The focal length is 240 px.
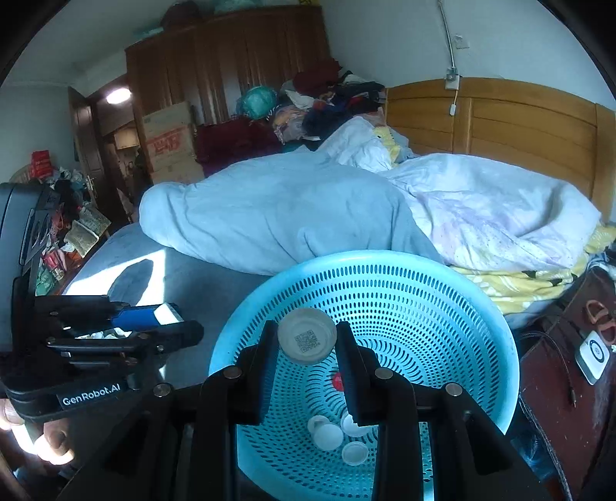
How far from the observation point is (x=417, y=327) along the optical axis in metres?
0.345

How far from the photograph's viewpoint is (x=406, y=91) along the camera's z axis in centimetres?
101.6

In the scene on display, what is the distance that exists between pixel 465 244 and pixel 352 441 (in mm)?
377

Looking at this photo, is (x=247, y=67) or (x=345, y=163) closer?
(x=345, y=163)

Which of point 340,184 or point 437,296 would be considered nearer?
point 437,296

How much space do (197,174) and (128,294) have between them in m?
1.236

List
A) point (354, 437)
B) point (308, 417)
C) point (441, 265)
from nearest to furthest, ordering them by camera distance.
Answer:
point (354, 437), point (308, 417), point (441, 265)

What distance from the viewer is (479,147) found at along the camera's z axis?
0.698 m

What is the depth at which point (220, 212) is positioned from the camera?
0.834 meters

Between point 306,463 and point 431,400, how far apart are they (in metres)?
0.234

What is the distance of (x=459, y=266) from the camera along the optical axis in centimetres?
37.8

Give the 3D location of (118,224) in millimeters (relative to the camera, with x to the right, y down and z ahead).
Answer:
(-2113, -485, 2077)

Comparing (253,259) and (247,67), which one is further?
(247,67)

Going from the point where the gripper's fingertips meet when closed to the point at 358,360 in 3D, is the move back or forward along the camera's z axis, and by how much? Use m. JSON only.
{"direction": "back", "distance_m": 0.046}

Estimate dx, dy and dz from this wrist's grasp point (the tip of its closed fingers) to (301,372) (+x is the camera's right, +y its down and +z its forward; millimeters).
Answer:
(-3, 122, 205)

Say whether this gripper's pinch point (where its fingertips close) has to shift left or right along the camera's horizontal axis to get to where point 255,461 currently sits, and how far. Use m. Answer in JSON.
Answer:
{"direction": "left", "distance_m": 0.044}

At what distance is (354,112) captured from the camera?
1.258 m

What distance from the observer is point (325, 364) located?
13.38 inches

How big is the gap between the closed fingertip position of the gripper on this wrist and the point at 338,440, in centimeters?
20.3

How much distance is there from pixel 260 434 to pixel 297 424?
0.066m

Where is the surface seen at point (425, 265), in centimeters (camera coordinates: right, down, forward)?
(18.6, -0.2, 32.4)

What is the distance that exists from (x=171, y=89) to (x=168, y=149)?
2.352 feet

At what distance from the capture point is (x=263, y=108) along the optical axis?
152.5 centimetres

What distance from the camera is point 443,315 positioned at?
306 mm

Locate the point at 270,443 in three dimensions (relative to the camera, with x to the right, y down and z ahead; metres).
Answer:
(-0.036, 0.196, 0.209)

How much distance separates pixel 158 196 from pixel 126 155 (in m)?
2.566

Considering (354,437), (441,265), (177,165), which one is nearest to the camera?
(354,437)
